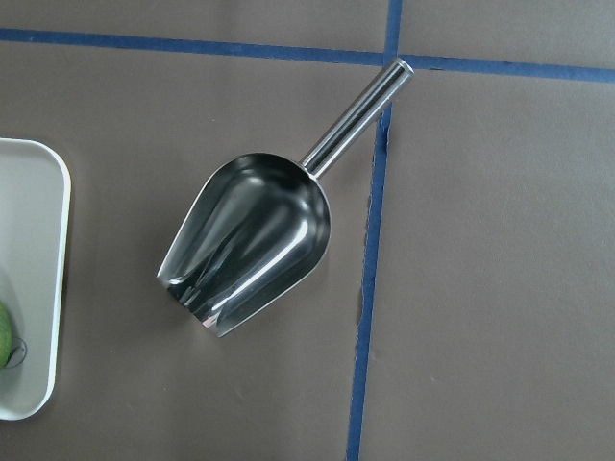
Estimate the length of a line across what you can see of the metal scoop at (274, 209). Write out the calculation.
Real size ≈ 24.2 cm
Edges: (181, 303), (412, 72)
Size in pixels = √((412 - 181)² + (303 - 72)²) = 327 px
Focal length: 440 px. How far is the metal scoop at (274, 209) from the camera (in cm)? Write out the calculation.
Distance from the camera = focal length × real size / size in pixels = 440 × 24.2 / 327 = 32.6 cm
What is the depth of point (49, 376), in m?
0.369
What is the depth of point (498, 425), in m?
0.358
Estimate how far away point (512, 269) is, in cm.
35.4
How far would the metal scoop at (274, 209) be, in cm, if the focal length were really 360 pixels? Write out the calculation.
Distance from the camera = focal length × real size / size in pixels = 360 × 24.2 / 327 = 26.6 cm
